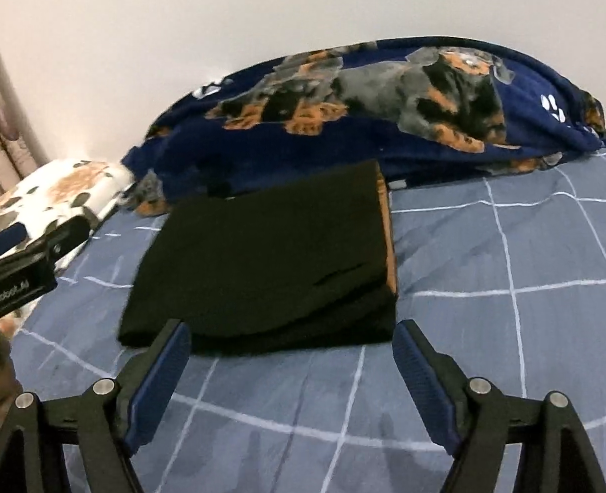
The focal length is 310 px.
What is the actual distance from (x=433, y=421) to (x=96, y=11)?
0.827m

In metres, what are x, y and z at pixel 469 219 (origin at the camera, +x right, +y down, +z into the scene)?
(0.176, -0.028, 0.289)

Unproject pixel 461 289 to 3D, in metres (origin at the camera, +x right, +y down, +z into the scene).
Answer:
(0.135, 0.036, 0.234)

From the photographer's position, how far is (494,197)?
299 mm

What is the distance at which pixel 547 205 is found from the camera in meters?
0.264

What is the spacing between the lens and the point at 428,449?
0.153 meters

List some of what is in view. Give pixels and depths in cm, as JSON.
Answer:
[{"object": "pants", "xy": [272, 261], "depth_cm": 27.8}]

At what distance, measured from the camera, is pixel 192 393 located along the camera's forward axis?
9.04 inches

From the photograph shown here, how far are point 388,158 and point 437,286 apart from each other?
16.2 centimetres

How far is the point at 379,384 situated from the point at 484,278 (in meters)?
0.129

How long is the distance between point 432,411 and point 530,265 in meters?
0.227

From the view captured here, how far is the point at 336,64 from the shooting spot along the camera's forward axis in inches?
15.65

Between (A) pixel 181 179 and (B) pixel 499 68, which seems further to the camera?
(A) pixel 181 179

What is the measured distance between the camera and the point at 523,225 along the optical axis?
0.258m

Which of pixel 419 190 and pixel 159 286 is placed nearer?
pixel 159 286

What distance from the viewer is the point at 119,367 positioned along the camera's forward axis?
0.266 meters

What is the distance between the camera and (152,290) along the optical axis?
0.299 metres

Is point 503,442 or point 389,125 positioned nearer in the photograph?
point 503,442
